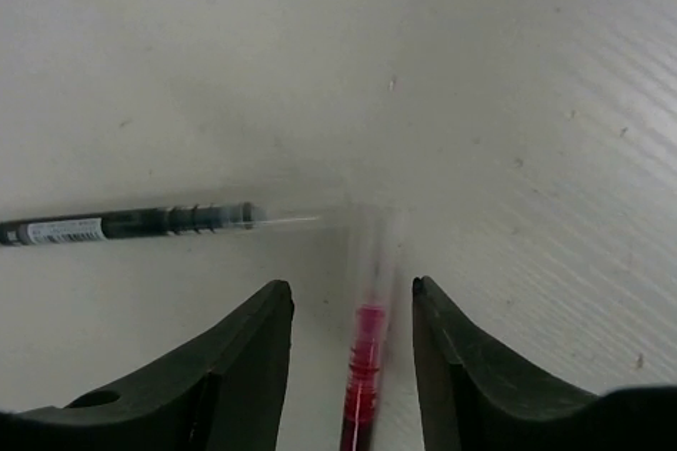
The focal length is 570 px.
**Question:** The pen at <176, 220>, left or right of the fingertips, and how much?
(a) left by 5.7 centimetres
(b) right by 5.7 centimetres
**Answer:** (a)

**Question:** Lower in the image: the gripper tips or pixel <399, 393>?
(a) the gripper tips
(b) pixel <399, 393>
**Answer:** (b)

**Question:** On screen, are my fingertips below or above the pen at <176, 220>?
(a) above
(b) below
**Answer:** (b)

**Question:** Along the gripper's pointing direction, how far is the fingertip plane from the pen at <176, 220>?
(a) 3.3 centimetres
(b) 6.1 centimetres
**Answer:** (a)

